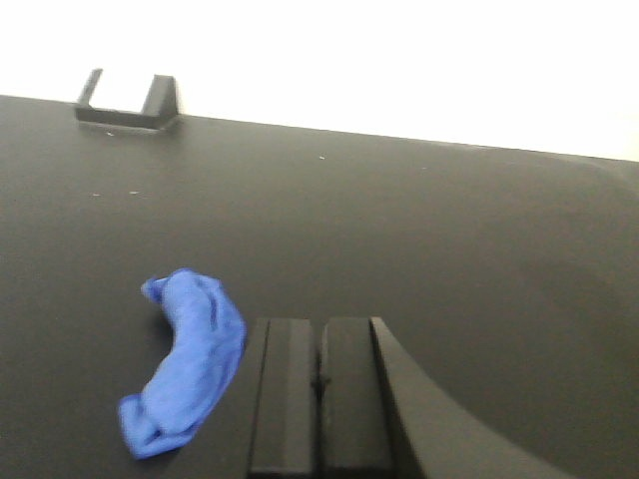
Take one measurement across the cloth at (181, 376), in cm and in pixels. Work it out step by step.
Real size: about 13.1 cm
Endpoints: (167, 450), (201, 274)
Size in the image = sqrt((201 - 167)^2 + (450 - 274)^2) = 179 px
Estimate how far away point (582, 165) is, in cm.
81.1
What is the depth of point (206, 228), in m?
0.576
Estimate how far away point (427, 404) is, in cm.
8.0
